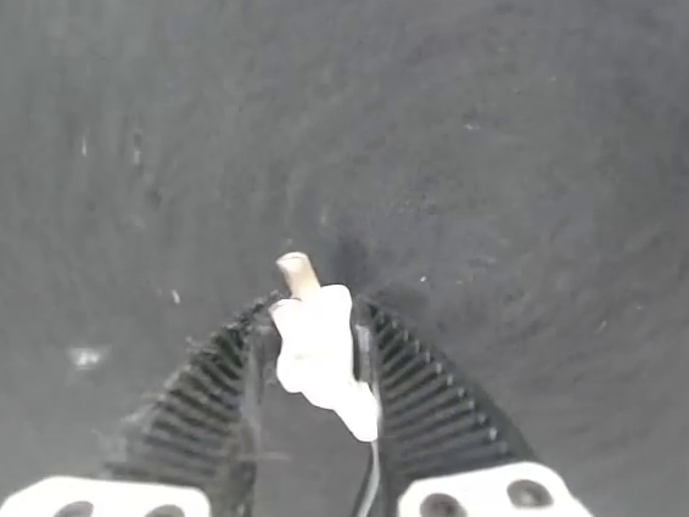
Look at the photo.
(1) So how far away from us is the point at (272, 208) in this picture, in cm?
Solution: about 13.0 cm
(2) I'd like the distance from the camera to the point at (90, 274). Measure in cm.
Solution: about 13.4 cm
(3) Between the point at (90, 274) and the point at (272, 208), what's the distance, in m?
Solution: about 0.047 m
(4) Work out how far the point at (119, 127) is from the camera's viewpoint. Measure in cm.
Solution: about 12.1 cm
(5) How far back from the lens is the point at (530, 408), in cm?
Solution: about 15.8 cm
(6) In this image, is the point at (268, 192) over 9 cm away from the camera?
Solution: yes
